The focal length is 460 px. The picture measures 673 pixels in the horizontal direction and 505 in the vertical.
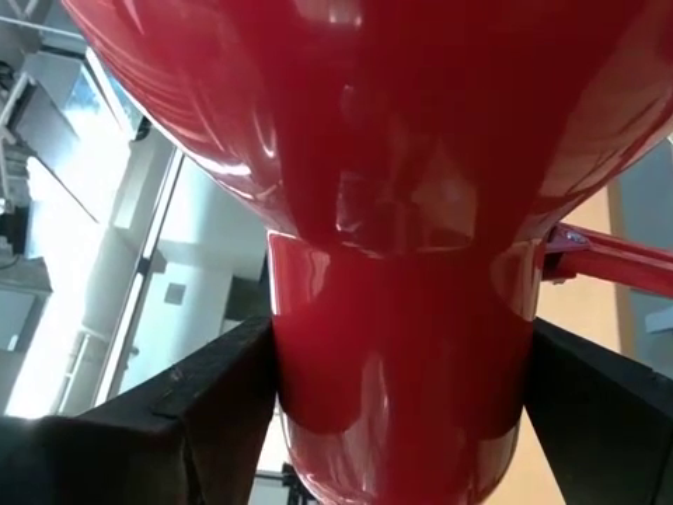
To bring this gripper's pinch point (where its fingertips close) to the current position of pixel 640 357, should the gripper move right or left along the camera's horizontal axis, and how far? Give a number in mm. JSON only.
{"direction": "right", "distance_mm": 414}

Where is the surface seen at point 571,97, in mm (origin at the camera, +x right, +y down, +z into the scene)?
(28, -19, 53)

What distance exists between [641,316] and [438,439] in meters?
0.695

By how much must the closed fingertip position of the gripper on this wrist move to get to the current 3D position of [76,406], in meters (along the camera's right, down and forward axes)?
(-2.077, 1.201, 3.552)

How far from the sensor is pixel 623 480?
0.067m

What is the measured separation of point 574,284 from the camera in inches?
29.63

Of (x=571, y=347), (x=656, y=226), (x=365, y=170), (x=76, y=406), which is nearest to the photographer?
(x=365, y=170)

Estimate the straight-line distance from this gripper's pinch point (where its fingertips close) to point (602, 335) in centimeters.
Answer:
67.8

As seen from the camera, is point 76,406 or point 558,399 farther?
point 76,406

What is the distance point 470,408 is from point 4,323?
3.902 m

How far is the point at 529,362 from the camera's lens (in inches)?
3.65

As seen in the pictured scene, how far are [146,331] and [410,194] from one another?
443.5cm

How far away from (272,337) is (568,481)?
0.062 m

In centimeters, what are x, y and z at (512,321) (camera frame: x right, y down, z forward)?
(3.2, 1.3, 8.1)

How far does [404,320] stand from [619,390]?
0.115 ft

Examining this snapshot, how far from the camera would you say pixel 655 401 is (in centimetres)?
6.3

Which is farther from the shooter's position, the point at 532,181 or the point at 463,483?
the point at 463,483

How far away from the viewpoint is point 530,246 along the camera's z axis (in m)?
0.078

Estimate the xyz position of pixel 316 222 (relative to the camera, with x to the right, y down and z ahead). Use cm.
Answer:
(-0.3, -0.5, 7.1)

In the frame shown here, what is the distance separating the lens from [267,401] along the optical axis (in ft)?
0.297

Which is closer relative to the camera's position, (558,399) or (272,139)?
(272,139)

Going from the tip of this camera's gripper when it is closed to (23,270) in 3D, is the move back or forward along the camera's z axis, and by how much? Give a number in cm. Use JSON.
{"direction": "forward", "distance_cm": 318.8}

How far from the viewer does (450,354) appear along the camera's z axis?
0.078 meters

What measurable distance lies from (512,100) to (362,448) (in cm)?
6.6

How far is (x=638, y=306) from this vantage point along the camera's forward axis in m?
0.635

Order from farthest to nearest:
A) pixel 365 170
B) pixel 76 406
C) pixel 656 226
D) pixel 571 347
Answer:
pixel 76 406 > pixel 656 226 > pixel 571 347 > pixel 365 170

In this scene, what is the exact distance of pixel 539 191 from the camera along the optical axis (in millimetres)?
64
